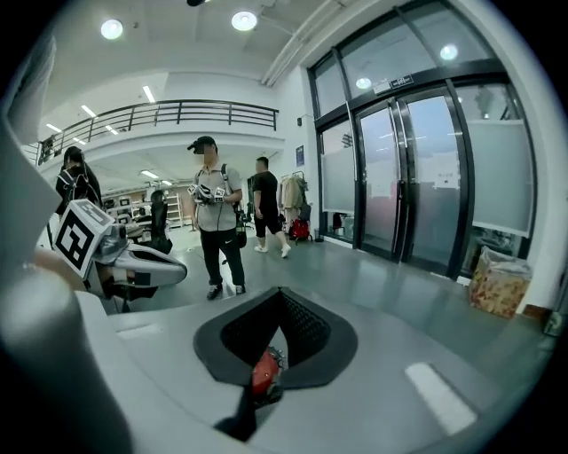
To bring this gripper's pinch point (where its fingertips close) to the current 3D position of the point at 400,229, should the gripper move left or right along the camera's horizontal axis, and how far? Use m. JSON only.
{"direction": "right", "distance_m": 1.639}

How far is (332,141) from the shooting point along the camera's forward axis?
7.583ft

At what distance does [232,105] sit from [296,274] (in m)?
3.953

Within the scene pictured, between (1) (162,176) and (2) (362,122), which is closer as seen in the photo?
(2) (362,122)

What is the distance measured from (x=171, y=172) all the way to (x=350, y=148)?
5469mm

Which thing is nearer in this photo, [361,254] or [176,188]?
[361,254]

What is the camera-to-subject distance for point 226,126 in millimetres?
2378

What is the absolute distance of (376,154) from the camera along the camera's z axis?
163.0cm

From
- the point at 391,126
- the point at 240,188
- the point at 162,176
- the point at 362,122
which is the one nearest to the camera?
the point at 240,188

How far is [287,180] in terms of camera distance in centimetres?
262.3

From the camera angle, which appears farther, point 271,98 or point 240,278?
point 271,98

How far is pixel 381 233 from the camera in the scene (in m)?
1.779

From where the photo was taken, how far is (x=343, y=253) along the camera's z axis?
2.082 m

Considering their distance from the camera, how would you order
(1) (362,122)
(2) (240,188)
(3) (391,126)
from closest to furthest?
(2) (240,188), (3) (391,126), (1) (362,122)

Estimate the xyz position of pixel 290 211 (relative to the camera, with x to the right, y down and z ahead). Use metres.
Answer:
(0.159, -0.227, 2.736)

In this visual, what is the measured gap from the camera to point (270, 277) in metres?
1.566

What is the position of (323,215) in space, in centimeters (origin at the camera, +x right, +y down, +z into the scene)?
(89.3, -16.4, 286.9)

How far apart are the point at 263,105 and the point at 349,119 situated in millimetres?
2467

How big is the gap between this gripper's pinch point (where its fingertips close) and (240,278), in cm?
129.6

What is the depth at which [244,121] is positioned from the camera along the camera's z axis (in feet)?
9.155

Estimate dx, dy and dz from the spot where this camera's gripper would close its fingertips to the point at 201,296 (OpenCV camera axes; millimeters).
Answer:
(-818, 704, 1032)

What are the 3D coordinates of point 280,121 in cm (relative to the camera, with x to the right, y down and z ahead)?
(-7.9, -274.0, 313.8)

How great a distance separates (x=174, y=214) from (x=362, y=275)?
695.4 cm

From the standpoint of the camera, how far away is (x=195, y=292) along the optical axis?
1.196 m

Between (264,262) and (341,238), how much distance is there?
5.109 feet

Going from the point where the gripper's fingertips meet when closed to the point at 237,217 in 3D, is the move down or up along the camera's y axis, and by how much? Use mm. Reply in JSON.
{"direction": "up", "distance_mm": 97}

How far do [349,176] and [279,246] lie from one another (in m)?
1.838
